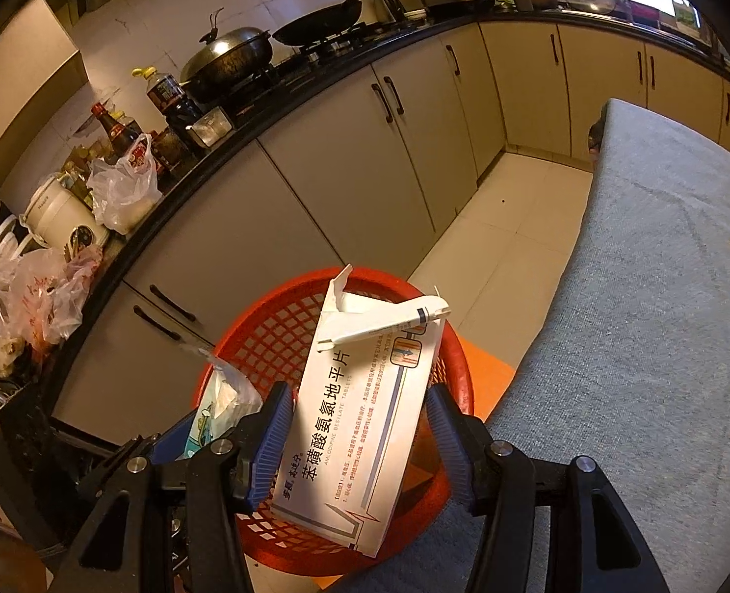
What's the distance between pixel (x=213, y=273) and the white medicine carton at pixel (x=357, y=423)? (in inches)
22.7 inches

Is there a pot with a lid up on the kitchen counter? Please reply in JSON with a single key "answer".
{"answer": "yes"}

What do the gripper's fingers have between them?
A white box with Chinese writing

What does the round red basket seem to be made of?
Plastic

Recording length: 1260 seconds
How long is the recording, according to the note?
The recording is 1260 seconds long.

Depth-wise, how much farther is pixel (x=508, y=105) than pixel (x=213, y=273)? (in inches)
20.5 inches

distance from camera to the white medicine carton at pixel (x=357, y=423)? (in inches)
4.3 inches

